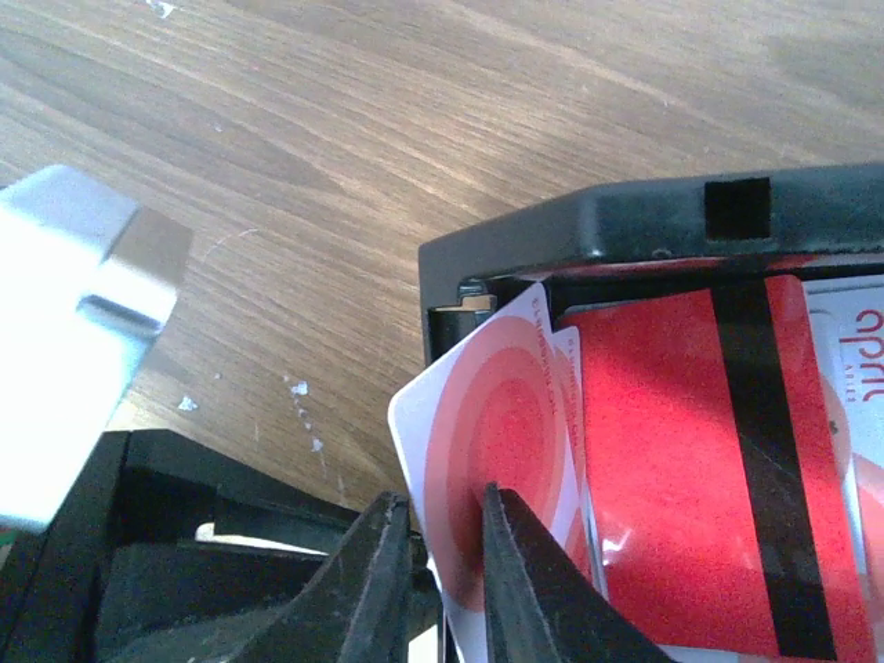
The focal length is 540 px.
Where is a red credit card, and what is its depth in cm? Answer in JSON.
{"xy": [725, 551], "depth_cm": 12.3}
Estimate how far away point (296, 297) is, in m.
0.168
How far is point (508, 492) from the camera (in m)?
0.089
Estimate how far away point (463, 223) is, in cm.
15.0
